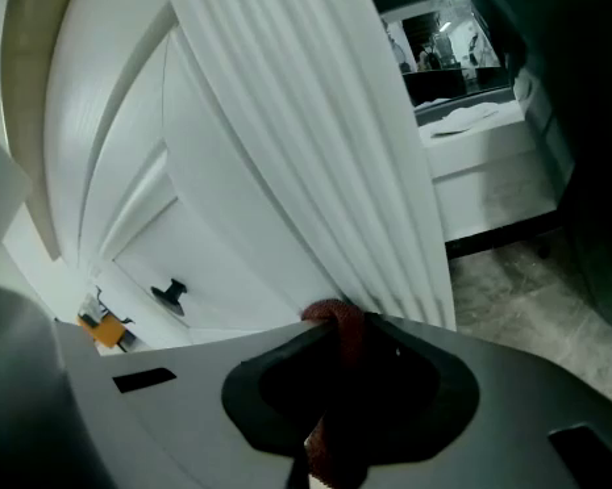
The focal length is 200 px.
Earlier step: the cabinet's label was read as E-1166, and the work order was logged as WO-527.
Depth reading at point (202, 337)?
Approx. 23.5 cm
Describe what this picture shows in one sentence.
A tilted wrist-camera view shows a gripper with a reddish-brown textured item between its jaws, in front of white panelled furniture with a fluted post and a dark knob, with a grey floor and a screen or reflective surface in the background.
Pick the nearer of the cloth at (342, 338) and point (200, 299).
The cloth at (342, 338)
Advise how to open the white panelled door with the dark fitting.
Grip the dark knob and pull gently.
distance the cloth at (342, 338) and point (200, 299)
Approx. 13.2 cm
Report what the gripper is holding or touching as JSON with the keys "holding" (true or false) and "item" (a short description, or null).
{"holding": true, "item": "reddish-brown textured cloth-like item"}
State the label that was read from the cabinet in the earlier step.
E-1166
